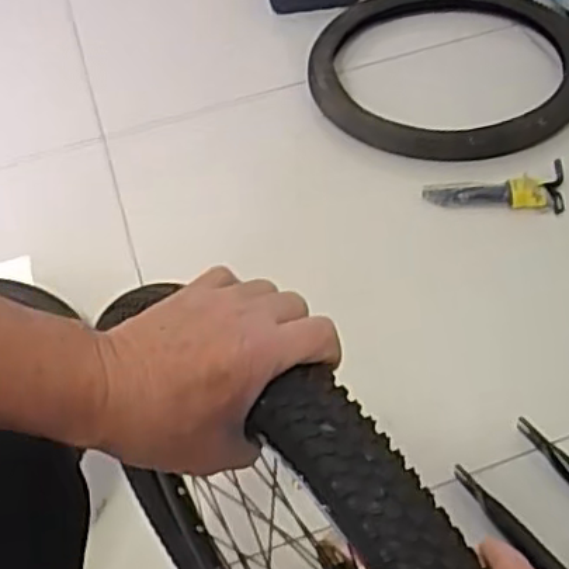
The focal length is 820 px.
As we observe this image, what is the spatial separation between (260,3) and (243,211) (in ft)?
3.187

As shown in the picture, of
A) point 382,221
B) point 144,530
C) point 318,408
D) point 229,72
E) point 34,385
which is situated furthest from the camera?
point 229,72

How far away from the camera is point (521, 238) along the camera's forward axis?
1120 millimetres

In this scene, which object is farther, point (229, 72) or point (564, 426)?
point (229, 72)

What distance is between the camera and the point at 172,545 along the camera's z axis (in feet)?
2.596

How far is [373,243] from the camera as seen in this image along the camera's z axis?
1.190m

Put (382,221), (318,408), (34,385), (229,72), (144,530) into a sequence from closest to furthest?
(34,385) < (318,408) < (144,530) < (382,221) < (229,72)

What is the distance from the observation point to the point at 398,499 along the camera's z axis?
0.389 m

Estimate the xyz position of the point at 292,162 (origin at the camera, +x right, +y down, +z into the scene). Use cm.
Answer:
(1.4, -19.9, 132.3)

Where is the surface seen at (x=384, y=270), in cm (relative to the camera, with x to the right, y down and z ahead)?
(14.0, -2.0, 115.1)

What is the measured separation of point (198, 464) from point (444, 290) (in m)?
0.718

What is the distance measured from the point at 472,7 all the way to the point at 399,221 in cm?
51.7

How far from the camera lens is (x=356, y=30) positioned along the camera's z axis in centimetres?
148.1

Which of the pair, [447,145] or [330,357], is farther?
[447,145]

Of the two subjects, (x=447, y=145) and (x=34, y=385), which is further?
(x=447, y=145)

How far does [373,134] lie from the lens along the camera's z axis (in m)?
1.284

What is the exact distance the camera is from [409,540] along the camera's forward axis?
15.00 inches

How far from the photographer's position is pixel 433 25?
1470mm

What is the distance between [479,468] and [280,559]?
0.310 metres

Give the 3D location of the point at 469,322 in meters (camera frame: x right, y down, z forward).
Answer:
(0.240, 0.048, 1.060)

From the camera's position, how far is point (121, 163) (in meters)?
1.373

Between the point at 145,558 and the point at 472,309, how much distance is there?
1.634ft

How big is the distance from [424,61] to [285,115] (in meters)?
0.270
